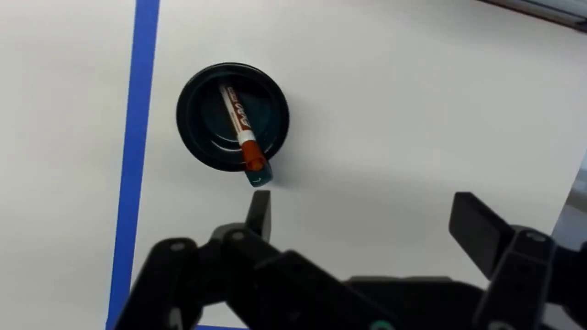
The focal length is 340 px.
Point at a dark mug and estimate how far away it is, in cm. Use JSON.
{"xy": [183, 133], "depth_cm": 31.3}
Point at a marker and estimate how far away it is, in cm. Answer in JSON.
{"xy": [239, 115], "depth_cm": 33.6}
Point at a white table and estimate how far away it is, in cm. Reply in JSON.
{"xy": [390, 138], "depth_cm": 43.4}
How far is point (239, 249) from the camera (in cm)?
10.8
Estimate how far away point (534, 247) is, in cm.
10.8
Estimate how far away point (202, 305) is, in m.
0.117
